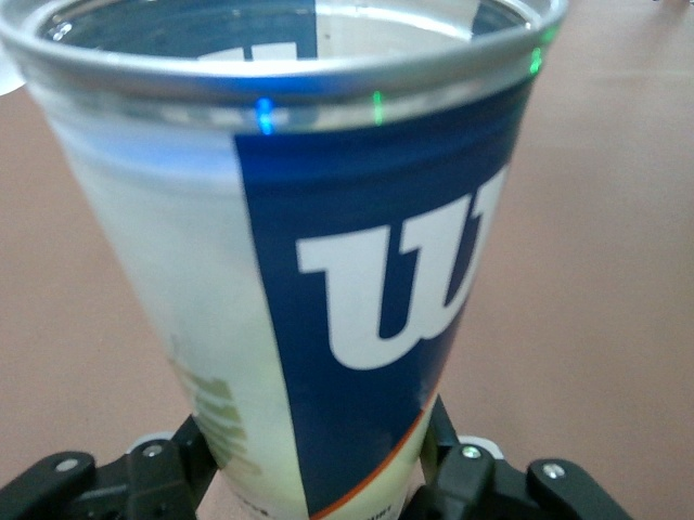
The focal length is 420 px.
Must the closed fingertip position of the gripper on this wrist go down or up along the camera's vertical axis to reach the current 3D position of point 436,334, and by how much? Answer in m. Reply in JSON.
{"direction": "up", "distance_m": 0.050}

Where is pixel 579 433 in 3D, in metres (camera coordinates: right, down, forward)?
(0.124, 0.092, 0.226)

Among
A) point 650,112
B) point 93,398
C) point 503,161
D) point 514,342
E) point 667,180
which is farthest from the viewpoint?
point 650,112

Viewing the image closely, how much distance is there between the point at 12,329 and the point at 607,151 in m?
0.554

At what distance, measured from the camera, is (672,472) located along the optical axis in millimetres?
211

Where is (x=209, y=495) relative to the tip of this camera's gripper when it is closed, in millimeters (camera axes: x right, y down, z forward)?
(-58, 51, 40)

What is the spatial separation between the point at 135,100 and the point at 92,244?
345 mm

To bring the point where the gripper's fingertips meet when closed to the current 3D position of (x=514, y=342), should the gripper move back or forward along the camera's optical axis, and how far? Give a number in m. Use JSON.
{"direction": "forward", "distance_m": 0.104}

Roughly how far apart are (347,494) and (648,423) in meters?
0.207

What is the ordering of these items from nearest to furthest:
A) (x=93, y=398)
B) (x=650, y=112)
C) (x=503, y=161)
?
(x=503, y=161) < (x=93, y=398) < (x=650, y=112)

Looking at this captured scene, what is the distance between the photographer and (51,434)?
224mm

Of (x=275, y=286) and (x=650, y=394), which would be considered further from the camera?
(x=650, y=394)

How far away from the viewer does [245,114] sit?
43 mm

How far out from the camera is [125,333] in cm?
27.3

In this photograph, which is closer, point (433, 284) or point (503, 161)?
point (433, 284)

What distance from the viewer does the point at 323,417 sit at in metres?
0.079

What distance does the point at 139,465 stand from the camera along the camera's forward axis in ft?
0.345

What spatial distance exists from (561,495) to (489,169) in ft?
0.259

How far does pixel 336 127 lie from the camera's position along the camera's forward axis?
45mm

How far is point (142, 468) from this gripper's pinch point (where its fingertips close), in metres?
0.074

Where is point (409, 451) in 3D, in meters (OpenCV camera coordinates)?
(0.016, 0.050, 0.112)

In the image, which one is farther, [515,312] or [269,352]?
[515,312]

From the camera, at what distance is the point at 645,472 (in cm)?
21.1

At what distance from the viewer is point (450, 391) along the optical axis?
24.4 centimetres

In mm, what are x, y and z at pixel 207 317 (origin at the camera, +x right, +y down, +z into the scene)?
(-21, 8, 61)

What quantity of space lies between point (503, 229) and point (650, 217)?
0.445 ft

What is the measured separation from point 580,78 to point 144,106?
710 mm
